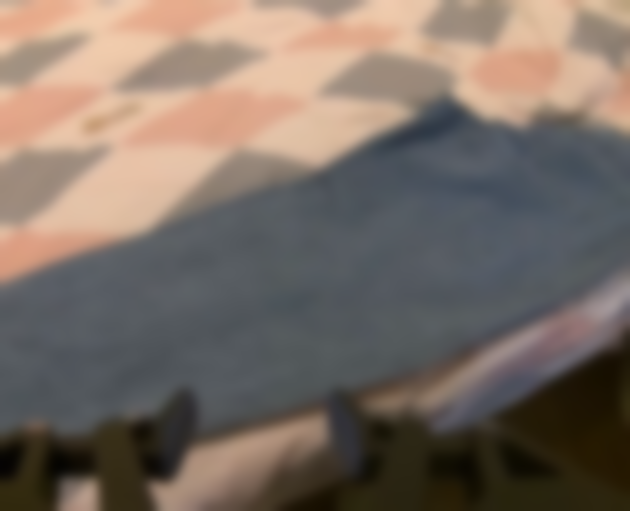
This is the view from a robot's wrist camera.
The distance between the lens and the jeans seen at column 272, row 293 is 14.3 in.
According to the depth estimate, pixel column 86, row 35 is 22.0 in from the camera.
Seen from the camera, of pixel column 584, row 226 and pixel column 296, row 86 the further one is pixel column 296, row 86.
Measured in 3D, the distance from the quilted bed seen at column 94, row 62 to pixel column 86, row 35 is 3.3 in.
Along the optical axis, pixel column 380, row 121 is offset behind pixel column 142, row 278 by 5.8 in.
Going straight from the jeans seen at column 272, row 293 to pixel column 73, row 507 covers 9.2 in.
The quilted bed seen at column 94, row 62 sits 20.8 in from the camera.
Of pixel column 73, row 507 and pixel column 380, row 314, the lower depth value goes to pixel column 73, row 507.
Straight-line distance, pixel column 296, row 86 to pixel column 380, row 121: 4.5 in.
